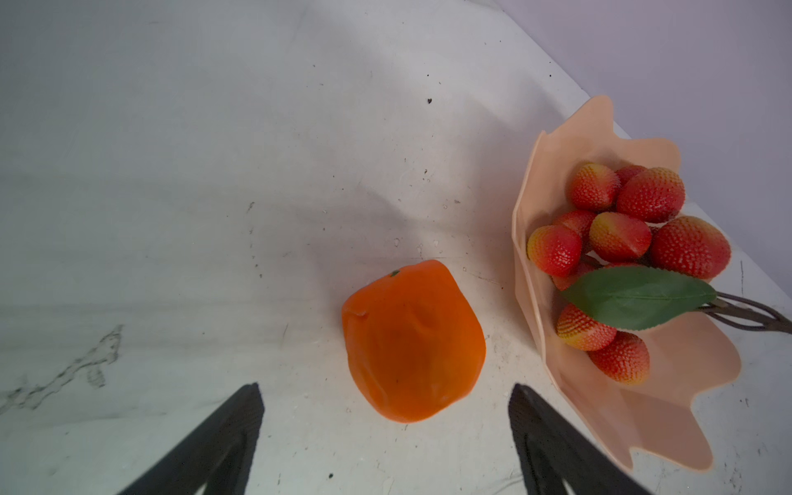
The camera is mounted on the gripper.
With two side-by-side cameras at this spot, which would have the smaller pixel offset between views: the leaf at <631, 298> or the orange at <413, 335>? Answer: the leaf
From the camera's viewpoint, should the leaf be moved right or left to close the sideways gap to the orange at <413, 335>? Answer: left
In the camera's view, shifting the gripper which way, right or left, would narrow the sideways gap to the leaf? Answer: right
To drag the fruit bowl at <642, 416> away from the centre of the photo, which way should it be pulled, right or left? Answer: right
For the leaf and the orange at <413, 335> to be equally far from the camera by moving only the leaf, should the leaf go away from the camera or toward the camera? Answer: toward the camera
